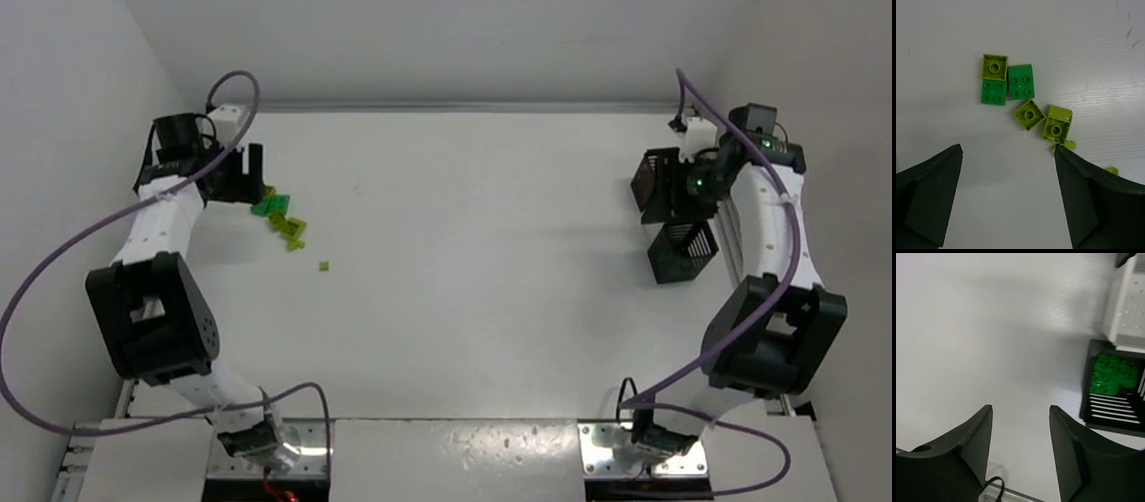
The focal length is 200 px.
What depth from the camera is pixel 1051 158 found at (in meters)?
0.291

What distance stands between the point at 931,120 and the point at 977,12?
16.2 cm

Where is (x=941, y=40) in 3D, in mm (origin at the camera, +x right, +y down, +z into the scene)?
(-109, -116, 277)

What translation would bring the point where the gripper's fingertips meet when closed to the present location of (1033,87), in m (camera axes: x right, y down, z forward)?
(0.027, -0.068, 0.116)

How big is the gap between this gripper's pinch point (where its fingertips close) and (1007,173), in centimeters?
15.4

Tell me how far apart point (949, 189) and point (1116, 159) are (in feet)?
0.812

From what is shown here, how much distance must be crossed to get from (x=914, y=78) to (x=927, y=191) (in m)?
0.237

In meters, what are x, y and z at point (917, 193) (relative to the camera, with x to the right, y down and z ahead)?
(-0.043, 0.029, 0.083)

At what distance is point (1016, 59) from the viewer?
279 millimetres

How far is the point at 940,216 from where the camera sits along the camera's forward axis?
0.352 feet

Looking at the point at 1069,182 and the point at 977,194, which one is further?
the point at 977,194

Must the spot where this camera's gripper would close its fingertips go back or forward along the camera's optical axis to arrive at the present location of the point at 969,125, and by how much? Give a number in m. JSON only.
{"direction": "forward", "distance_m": 0.138}

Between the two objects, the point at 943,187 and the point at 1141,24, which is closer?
the point at 943,187

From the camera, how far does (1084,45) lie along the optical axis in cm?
27.7

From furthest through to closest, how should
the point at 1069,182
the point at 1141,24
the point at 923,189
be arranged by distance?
the point at 1141,24
the point at 1069,182
the point at 923,189

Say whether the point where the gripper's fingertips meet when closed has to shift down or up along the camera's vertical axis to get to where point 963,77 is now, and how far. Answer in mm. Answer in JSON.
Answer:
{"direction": "up", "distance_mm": 84}

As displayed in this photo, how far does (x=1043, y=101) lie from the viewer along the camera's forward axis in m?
0.284

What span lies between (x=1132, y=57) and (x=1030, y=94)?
0.151 meters

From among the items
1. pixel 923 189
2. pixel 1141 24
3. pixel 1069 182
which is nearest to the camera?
pixel 923 189

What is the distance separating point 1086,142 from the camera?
289 mm

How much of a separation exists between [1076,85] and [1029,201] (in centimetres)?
17.8

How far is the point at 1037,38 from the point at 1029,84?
0.067 m

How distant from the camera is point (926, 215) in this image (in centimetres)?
9.1

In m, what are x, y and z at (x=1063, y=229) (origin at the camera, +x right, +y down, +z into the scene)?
(0.063, 0.156, 0.301)

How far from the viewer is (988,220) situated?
0.300m

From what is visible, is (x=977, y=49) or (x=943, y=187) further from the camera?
(x=977, y=49)

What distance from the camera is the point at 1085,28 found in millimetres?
275
